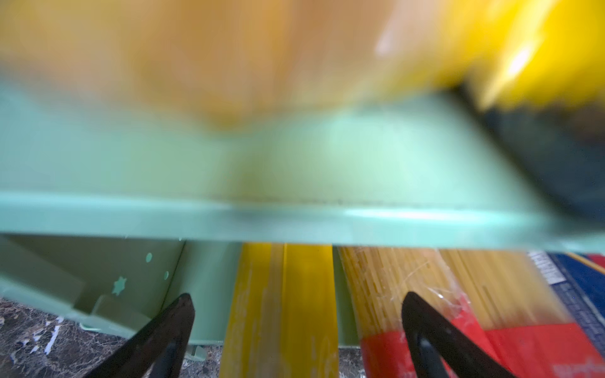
Let me know the depth of point (523, 286).
Answer:
13.7 cm
Roughly how far is point (342, 261) from point (403, 363) in the actual scene?
Answer:
7.2 cm
From this vantage point, how far off is point (403, 363)?
Answer:
11.2 cm
In this photo, does point (94, 357) lie less than 18 cm from the point the shot was taken from? (yes/no)
Answer:
No
What's the z-distance of point (77, 349) from the camera?
Answer:
23.6 cm
Find the distance between point (342, 261) and the camera.
Answer:
17.5 cm
Which is further into the scene, point (49, 281) or point (385, 336)?
Answer:
Point (385, 336)
